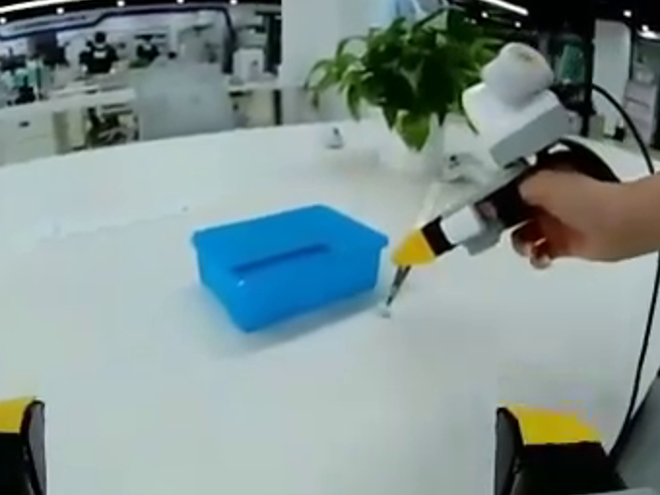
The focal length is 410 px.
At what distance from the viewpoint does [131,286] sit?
15.47 inches

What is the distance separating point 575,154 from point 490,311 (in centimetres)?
18.2

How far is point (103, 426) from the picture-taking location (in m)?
0.233

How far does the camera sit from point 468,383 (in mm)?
298

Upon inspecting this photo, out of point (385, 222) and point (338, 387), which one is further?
point (385, 222)

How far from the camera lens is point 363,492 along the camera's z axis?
214 millimetres

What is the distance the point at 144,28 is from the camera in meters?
4.388

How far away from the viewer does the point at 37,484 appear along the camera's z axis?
0.067 m

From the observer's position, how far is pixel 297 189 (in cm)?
68.8

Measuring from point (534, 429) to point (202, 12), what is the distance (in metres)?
5.720

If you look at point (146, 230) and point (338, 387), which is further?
point (146, 230)

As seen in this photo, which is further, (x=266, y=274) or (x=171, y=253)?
(x=171, y=253)

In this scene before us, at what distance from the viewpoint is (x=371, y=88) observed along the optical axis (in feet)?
2.368

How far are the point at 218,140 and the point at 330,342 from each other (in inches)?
32.97

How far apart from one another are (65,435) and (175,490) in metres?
0.090

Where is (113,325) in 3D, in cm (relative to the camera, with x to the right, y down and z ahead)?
(-19.4, 7.5, 33.2)

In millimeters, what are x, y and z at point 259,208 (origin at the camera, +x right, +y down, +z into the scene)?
(-105, -57, 603)

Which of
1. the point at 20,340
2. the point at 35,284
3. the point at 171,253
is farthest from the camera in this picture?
the point at 171,253

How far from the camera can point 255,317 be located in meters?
0.341

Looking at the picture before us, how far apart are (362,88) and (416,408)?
2.018 feet

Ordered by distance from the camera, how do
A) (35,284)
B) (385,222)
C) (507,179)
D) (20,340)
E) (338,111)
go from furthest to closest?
(338,111) > (385,222) > (35,284) > (20,340) > (507,179)

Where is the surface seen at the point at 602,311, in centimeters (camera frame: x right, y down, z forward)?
(30.2, 7.7, 37.6)

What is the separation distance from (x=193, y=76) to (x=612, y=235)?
69.18 inches
